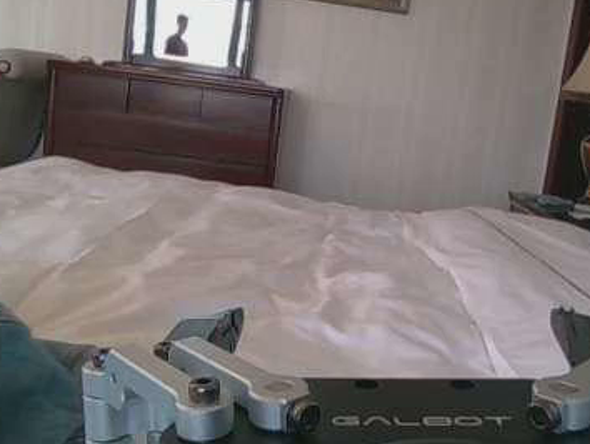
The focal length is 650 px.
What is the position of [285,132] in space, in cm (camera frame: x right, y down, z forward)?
(-4.7, -52.0, 379.5)

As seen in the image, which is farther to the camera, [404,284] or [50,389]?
[404,284]

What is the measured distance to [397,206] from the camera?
12.613 feet

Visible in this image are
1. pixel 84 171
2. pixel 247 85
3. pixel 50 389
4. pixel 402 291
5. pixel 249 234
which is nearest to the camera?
pixel 50 389

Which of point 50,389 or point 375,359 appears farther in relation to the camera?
point 375,359

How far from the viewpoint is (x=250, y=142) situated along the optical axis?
3.328m

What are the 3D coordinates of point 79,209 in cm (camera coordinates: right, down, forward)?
(-42.5, -2.7, 135.0)

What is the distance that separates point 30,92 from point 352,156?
1.732 metres

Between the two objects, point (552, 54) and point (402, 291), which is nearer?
point (402, 291)

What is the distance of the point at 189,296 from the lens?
3.029 feet

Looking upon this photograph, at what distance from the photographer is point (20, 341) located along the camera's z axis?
50.4 centimetres

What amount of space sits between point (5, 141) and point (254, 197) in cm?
220.6

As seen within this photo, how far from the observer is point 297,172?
384.0 cm

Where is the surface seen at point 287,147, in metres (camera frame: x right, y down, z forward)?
(-0.037, -0.435, 3.812)

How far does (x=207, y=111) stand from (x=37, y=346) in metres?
2.879

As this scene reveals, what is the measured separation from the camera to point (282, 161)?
3829 millimetres

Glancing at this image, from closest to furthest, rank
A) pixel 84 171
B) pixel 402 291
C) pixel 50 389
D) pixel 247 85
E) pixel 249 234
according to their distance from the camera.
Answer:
1. pixel 50 389
2. pixel 402 291
3. pixel 249 234
4. pixel 84 171
5. pixel 247 85

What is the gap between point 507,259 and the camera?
43.76 inches

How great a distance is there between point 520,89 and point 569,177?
58.9 centimetres

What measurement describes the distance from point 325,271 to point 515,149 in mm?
2922

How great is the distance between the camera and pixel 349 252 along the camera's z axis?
1319 millimetres

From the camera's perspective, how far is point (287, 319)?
90.5 cm

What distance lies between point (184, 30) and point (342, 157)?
1145 mm
